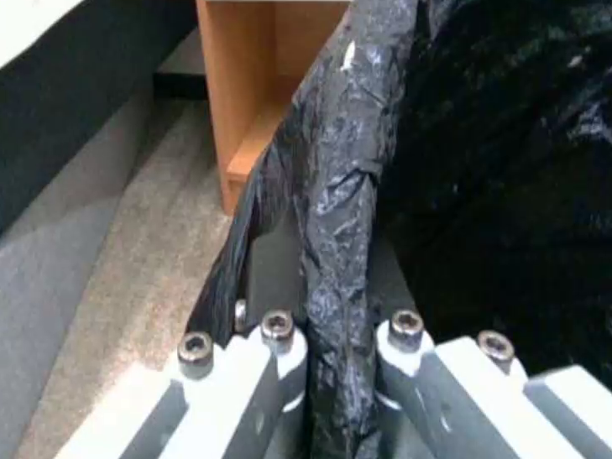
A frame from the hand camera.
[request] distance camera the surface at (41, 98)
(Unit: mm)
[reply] 402 millimetres
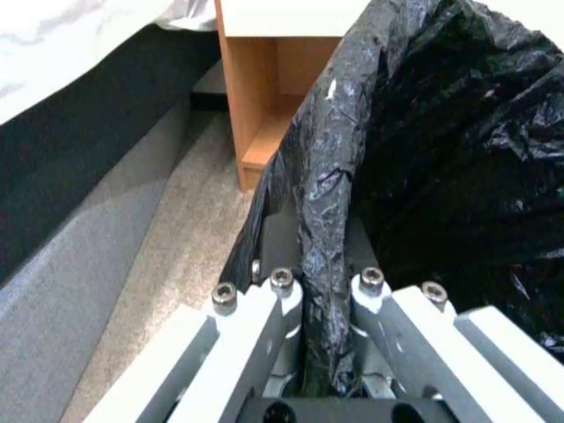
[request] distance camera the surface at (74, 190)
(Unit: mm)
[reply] 383 millimetres
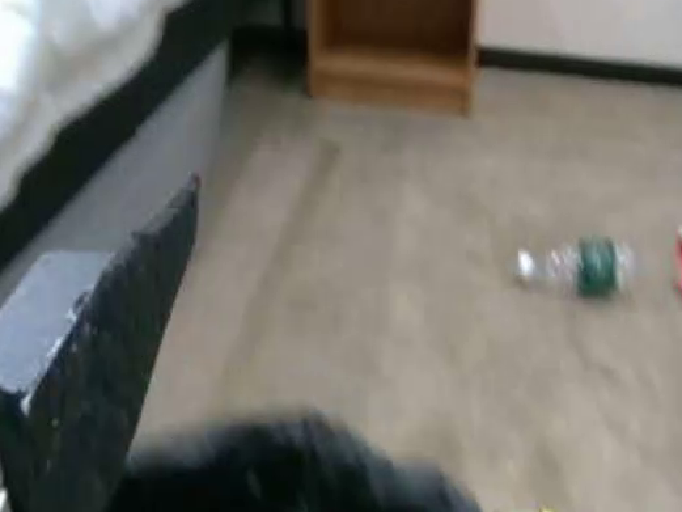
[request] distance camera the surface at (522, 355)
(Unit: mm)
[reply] 886 millimetres
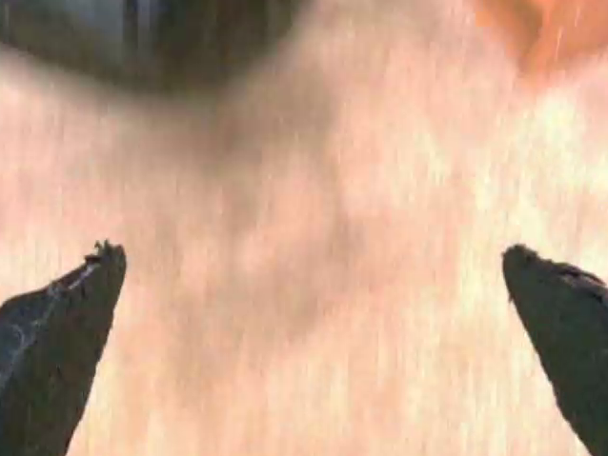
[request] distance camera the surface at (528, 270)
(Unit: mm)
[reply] 117 millimetres
